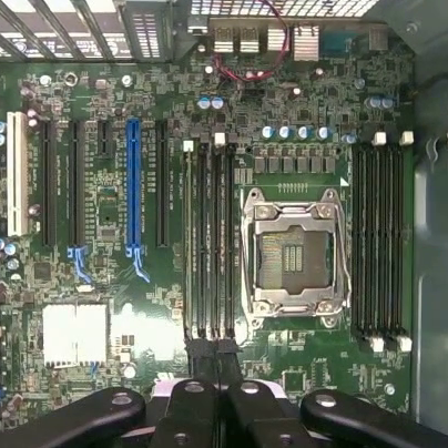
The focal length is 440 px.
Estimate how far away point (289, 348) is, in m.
0.32
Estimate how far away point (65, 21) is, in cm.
23.9
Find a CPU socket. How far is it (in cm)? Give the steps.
Position in the image: (294, 264)
Endpoints: (296, 202), (296, 315)
Span in pixels = 315 - 202 = 113 px
Physical span ≈ 8.3 cm
Depth = focal length · physical span / span in pixels = 440 · 8.3 / 113 = 32.3 cm
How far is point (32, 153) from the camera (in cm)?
31.4
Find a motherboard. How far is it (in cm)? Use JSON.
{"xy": [168, 205], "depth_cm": 31.6}
